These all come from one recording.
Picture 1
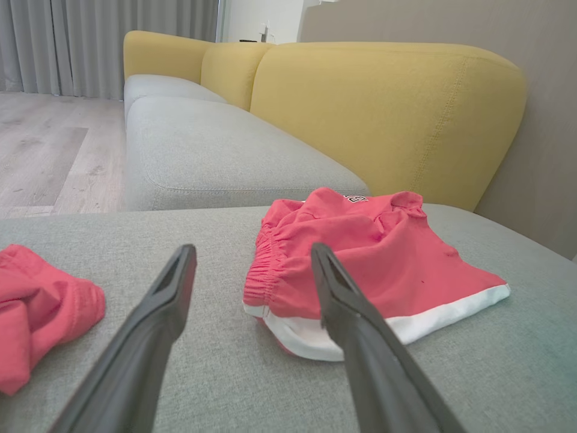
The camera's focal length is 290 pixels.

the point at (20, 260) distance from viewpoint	8 inches
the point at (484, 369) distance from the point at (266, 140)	28 inches
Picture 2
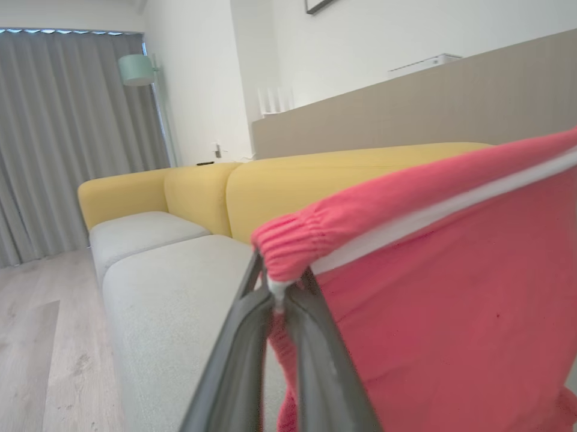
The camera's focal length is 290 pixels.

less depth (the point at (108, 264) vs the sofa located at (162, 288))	The sofa located at (162, 288)
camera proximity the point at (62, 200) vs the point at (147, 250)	The point at (147, 250)
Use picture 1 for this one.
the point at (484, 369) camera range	9 inches
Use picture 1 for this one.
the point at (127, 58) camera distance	90 inches
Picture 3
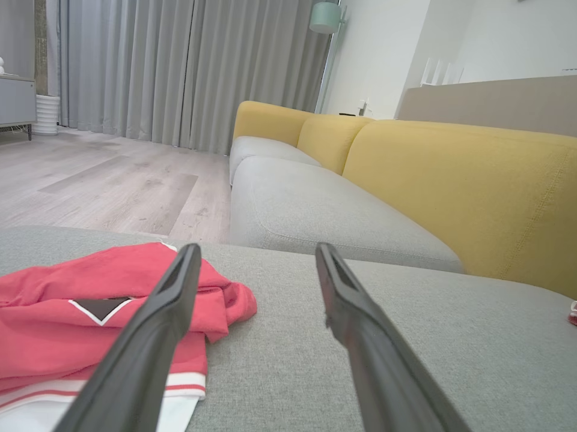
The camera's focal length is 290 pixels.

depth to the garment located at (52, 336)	7 inches
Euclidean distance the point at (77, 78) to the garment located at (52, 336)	155 inches
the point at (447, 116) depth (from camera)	59 inches
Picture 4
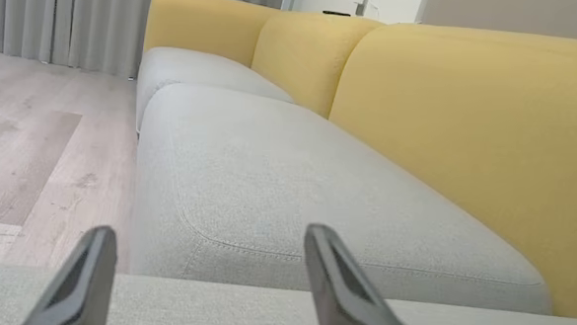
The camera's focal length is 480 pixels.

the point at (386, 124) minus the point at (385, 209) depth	24 inches
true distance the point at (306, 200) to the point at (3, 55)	127 inches
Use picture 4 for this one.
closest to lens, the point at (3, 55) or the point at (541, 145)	The point at (541, 145)
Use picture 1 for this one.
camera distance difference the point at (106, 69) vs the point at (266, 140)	79 inches
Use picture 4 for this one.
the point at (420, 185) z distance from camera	39 inches
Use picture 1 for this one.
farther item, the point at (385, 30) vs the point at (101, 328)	The point at (385, 30)
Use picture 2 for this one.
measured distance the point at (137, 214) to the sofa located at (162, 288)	62 inches
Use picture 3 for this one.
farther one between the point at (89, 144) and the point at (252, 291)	The point at (89, 144)
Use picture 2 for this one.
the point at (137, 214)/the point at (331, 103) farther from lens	The point at (137, 214)
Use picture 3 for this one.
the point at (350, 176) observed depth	65 inches
